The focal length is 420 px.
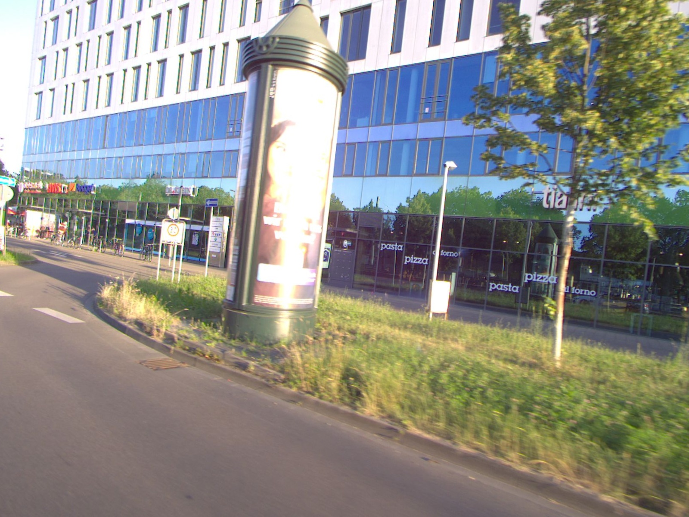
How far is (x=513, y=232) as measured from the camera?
3987 cm

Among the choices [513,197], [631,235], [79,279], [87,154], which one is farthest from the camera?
[87,154]

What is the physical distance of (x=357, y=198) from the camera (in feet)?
70.8

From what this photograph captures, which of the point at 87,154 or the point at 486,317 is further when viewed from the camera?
the point at 87,154

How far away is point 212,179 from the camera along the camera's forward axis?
1107 inches

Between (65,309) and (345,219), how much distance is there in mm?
43691

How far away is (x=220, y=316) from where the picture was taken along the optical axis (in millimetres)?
8160

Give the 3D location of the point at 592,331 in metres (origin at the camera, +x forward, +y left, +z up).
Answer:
(14.79, -8.78, -2.47)

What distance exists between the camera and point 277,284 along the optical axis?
20.7 ft

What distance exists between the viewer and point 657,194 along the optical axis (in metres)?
6.05

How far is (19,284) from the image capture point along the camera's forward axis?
10.6 meters

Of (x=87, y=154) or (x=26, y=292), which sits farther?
(x=87, y=154)

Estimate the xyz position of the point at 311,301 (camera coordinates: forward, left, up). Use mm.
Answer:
(6741, 525, -658)

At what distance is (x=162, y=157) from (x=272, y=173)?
93.4 feet

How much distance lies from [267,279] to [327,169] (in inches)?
77.5

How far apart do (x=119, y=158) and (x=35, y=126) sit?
1704cm

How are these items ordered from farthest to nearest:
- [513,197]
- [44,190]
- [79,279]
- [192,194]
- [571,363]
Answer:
[44,190] > [192,194] > [513,197] > [79,279] > [571,363]

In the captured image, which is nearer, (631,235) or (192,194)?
(631,235)

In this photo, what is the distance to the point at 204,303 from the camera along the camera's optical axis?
8229 millimetres

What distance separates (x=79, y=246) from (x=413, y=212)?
81.1 feet

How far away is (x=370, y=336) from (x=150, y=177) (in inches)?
1189

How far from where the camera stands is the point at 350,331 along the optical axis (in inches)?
314

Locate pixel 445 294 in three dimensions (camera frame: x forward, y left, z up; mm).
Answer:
(12359, -2974, -998)
